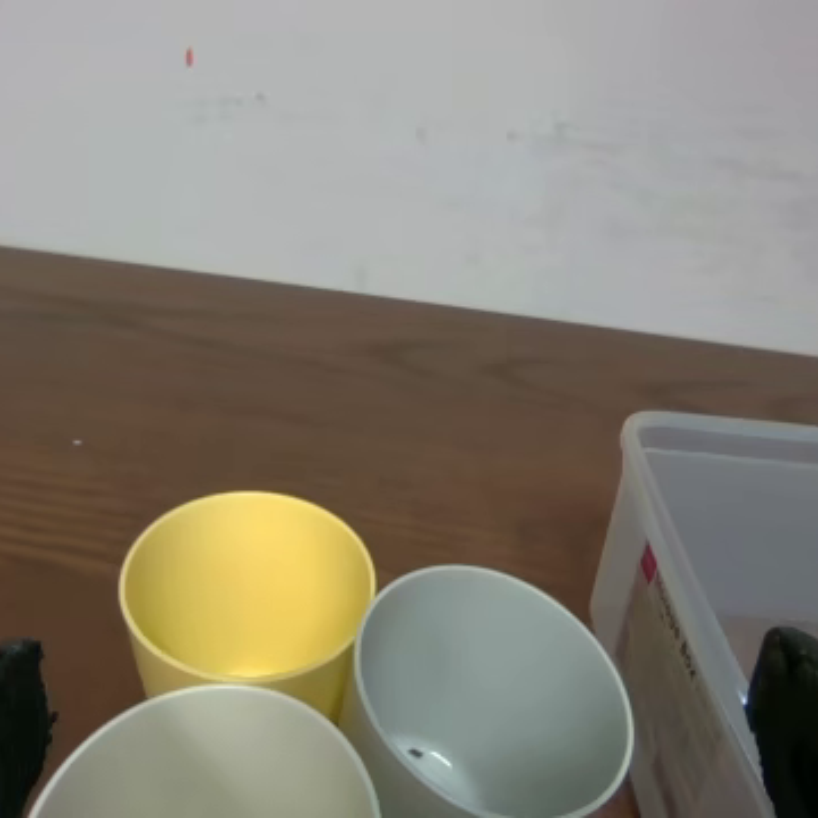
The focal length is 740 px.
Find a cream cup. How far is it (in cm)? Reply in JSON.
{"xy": [212, 762], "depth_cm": 19.0}
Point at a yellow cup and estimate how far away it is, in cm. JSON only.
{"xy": [244, 596], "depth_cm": 26.6}
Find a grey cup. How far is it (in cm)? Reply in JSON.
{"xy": [489, 687], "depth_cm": 24.7}
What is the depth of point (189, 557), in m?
0.248
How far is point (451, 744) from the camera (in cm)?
26.4
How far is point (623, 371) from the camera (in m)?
0.548
